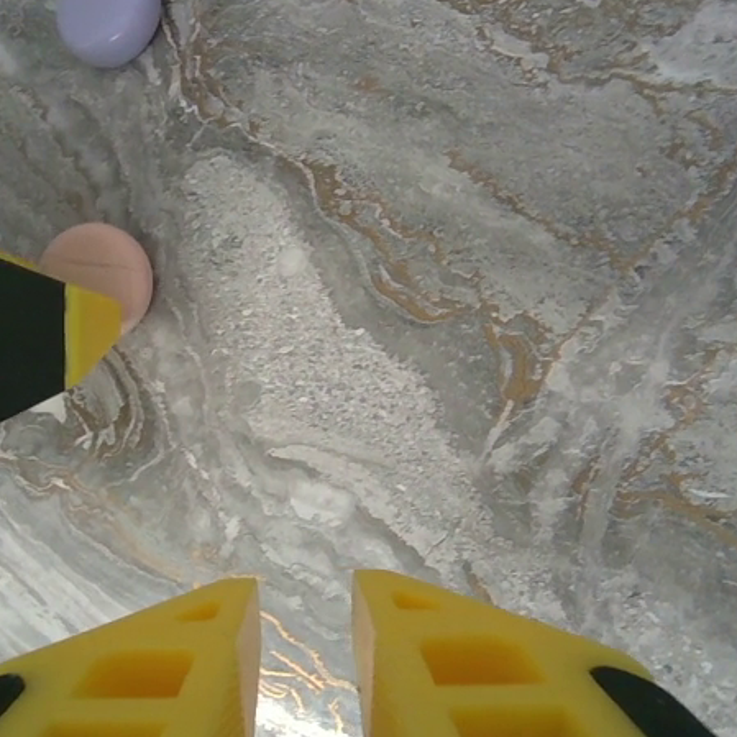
Along where the gripper points, the separation between its tips and the lilac round case at (x=107, y=15) is 24 cm.
For the TCP to aim directly at the lilac round case at (x=107, y=15), the required in-plane correction is 8 cm left and 9 cm up.
